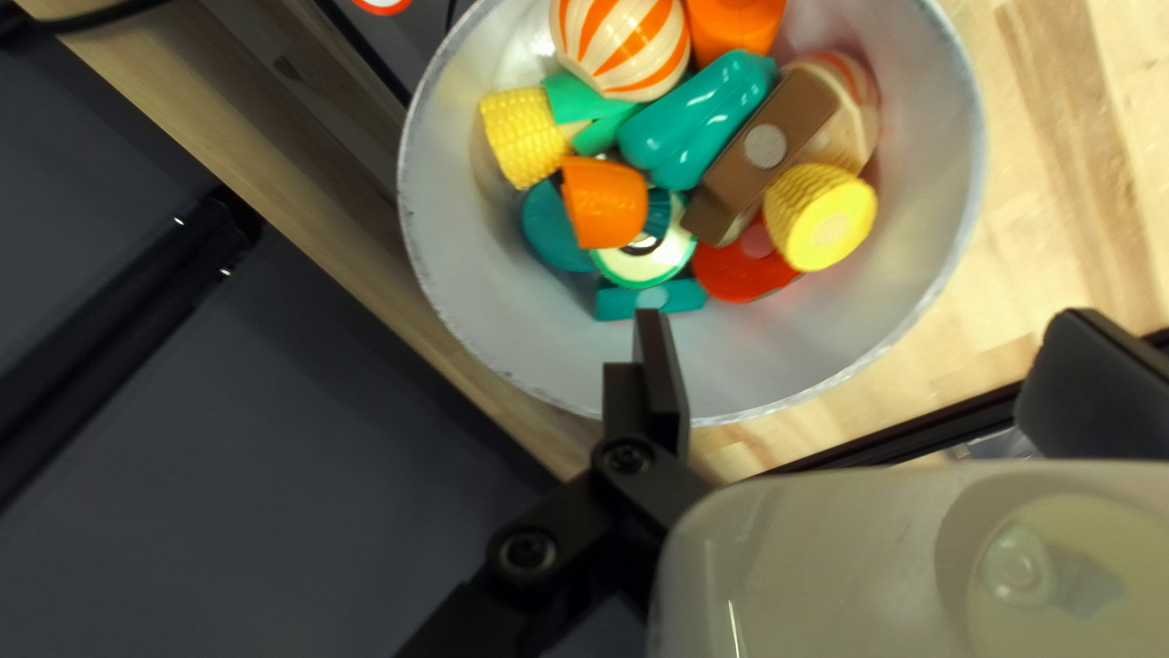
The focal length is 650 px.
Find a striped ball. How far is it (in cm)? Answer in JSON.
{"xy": [623, 37], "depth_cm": 21.4}
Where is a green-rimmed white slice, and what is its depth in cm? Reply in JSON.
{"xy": [651, 259], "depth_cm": 27.9}
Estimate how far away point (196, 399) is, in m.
0.41
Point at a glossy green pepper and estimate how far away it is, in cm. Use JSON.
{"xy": [679, 131], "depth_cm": 23.3}
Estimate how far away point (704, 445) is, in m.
0.53
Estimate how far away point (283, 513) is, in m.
0.43
